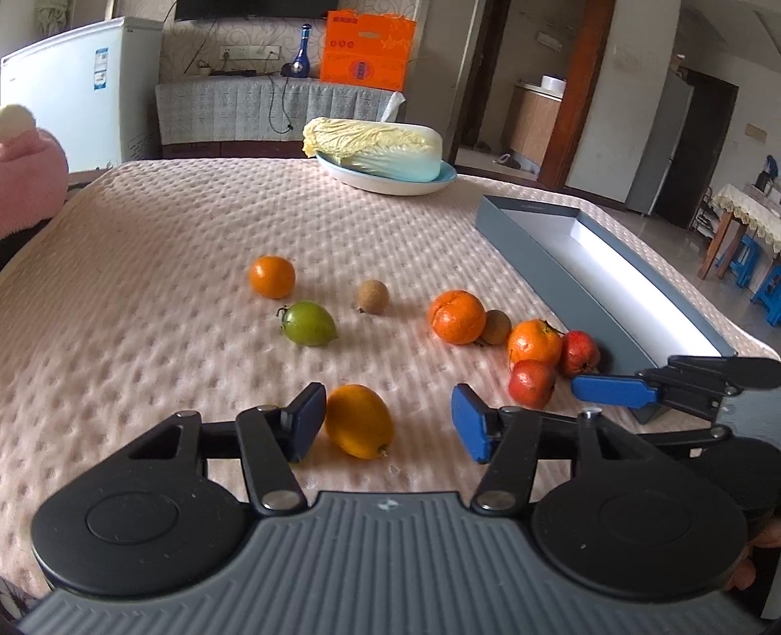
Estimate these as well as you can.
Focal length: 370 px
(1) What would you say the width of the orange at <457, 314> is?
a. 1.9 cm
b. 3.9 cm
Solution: b.
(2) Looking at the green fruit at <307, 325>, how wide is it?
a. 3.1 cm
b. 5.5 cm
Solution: a.
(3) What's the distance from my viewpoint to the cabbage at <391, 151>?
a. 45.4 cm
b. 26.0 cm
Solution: a.
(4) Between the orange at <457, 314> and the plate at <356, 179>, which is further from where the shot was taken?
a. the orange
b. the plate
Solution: b.
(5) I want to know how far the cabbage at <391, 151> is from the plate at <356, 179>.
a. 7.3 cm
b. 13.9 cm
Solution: a.
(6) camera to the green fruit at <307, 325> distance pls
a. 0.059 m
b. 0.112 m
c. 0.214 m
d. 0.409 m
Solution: c.
